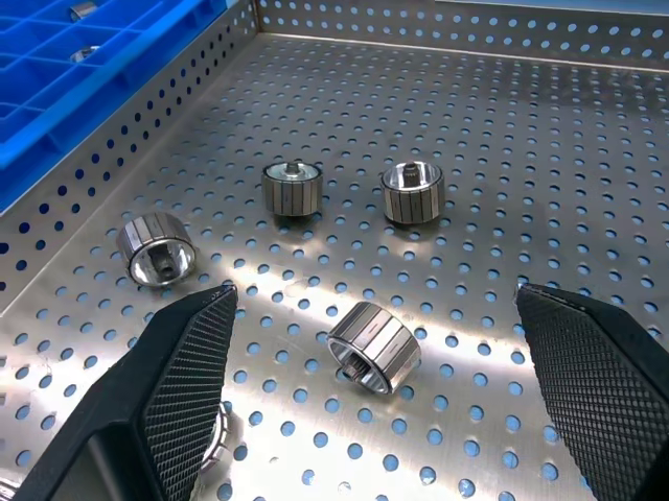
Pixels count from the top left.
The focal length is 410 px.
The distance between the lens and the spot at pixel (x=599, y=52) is 376 mm.
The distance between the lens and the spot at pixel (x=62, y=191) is 262 mm.
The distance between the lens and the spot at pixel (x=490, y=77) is 382 mm.
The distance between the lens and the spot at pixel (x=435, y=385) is 202 mm.
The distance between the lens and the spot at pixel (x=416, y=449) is 184 mm.
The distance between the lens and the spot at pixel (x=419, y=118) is 348 mm.
